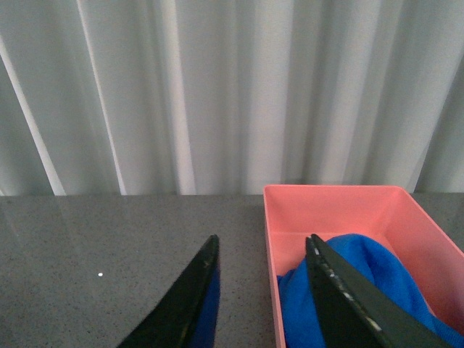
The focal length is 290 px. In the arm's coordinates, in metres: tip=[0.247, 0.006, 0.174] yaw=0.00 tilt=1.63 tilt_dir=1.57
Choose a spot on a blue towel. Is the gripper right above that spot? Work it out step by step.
Blue towel: at (366, 255)
Going straight down, the gripper lands: below the image
Error right in the image ~ 0.166 m
Error up in the image ~ 0.212 m
Image right, in the arm's axes = (cos(yaw), sin(yaw)) = (cos(0.00), sin(0.00)) = (1.000, 0.000)
Image up, in the arm's axes = (-sin(yaw), cos(yaw)) = (0.000, 1.000)
Move = error right * image right + error up * image up = 0.166 * (1.000, 0.000) + 0.212 * (0.000, 1.000) = (0.166, 0.212) m
New position = tip + move = (0.247, 0.006) + (0.166, 0.212) = (0.413, 0.218) m
Length of the move = sqrt(0.166**2 + 0.212**2) = 0.269 m
Lined up (within 0.02 m)? 0.269 >= 0.02, so no
